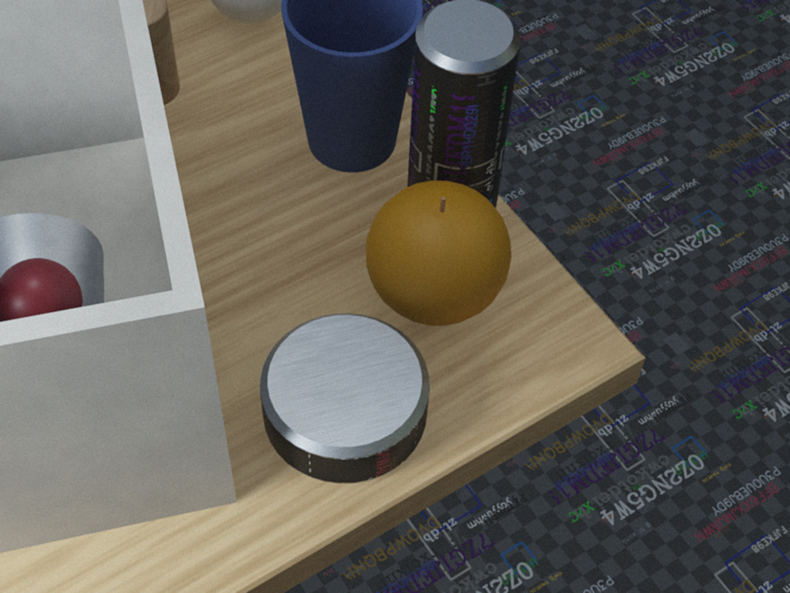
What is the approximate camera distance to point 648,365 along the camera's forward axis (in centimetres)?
158.1

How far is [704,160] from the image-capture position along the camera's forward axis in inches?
70.10

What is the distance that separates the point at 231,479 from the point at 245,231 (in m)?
0.173

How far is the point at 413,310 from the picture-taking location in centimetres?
66.0

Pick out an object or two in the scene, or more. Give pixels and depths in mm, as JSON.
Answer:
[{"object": "can", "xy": [345, 398], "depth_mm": 628}, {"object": "ball", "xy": [38, 289], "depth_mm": 567}]

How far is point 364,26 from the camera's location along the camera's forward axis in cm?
73.9

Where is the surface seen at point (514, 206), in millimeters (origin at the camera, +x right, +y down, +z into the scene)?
(161, -122, 1723)

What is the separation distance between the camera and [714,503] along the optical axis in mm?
1474

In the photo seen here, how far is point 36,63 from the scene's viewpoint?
27.53 inches

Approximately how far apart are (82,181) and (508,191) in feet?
3.451

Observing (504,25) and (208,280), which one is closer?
(504,25)

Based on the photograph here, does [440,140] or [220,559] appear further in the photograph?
[440,140]

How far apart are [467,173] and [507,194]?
1.055 metres

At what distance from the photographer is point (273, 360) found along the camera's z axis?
0.639 m

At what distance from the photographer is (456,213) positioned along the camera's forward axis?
65.1cm

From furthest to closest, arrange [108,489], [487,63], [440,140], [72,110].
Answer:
[72,110] → [440,140] → [487,63] → [108,489]

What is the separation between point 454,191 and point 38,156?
0.859ft

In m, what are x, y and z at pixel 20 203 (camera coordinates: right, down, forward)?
(-0.216, -0.054, 0.734)
